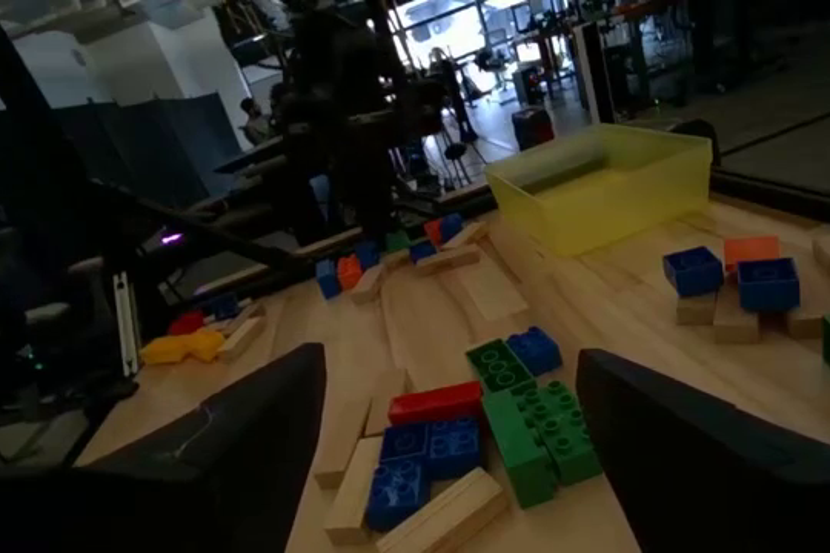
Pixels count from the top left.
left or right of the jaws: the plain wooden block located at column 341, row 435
left
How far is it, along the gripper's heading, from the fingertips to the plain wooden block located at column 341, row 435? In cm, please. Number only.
20.4
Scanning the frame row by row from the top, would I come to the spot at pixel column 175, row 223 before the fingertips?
yes
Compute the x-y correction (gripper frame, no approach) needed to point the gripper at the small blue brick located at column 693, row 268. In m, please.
0.193 right, 0.063 down
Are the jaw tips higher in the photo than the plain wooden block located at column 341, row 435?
yes
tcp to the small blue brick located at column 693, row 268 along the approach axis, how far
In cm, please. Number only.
24.5
